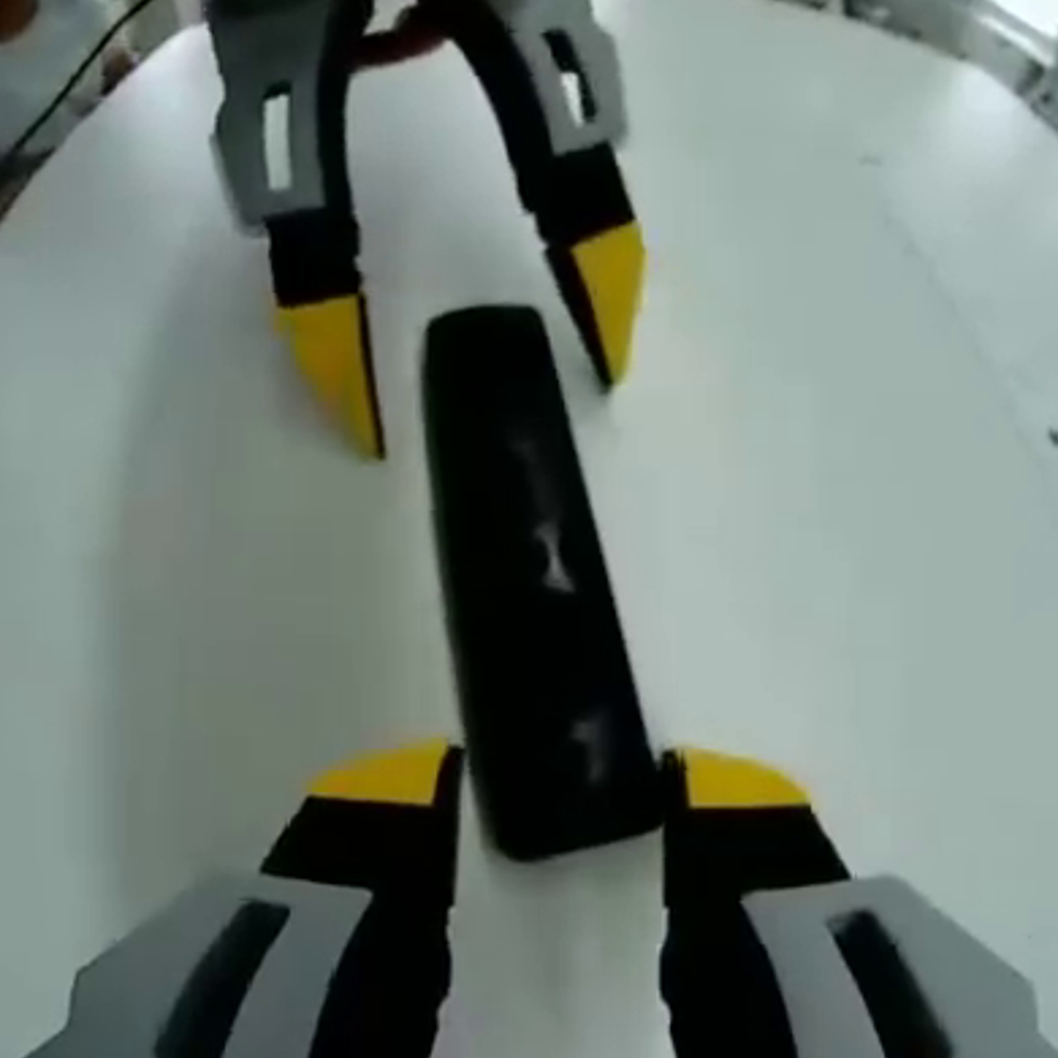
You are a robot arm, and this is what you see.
<question>Can you estimate how wide the black remote actually is? Round it.</question>
<answer>Somewhere near 4 cm.</answer>
<question>So how far away from us is the black remote in this picture? Round it.</question>
<answer>Estimated at 11 cm.</answer>
